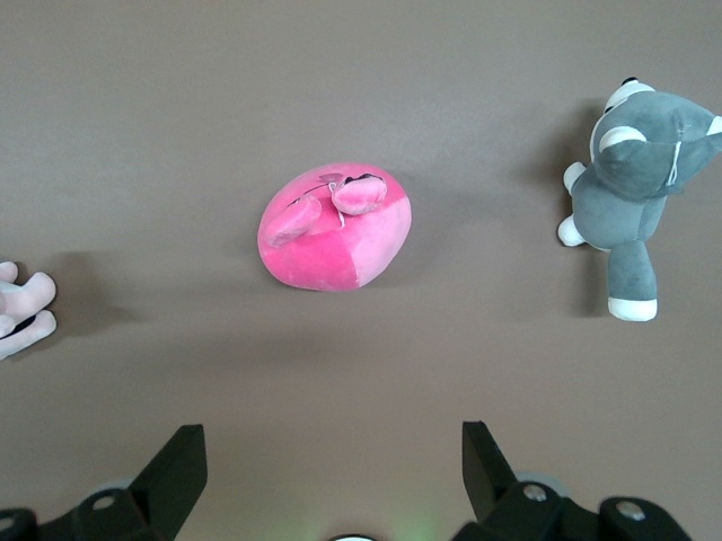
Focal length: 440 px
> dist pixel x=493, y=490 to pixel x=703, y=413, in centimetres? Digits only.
71.6
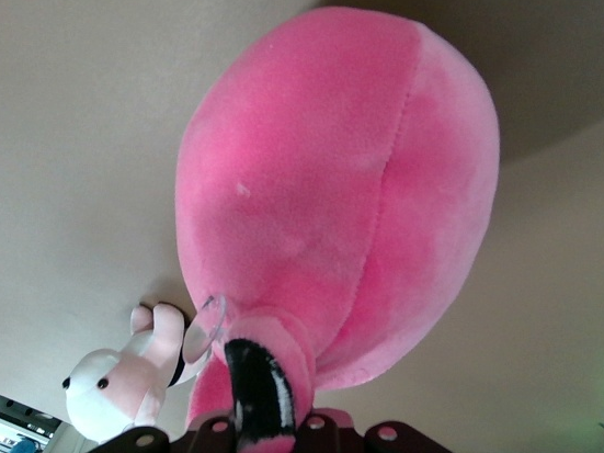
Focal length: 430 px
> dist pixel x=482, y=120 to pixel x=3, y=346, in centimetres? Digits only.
116.0
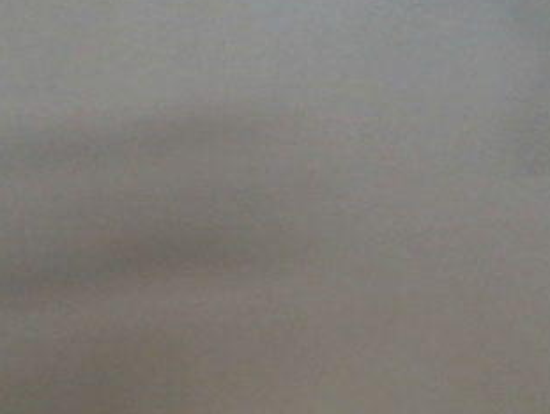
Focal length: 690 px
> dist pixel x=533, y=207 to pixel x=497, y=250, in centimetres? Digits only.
4.9
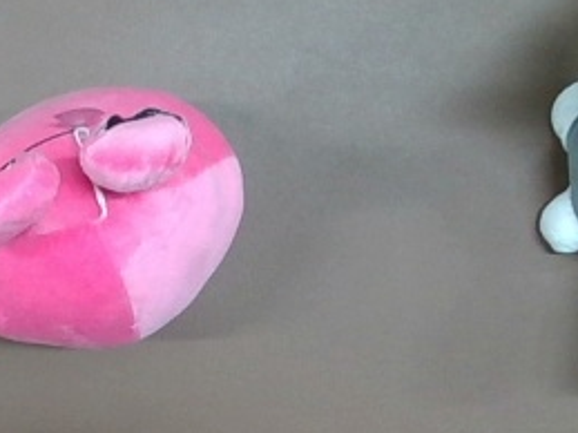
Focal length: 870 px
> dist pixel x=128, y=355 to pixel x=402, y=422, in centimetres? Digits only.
20.1
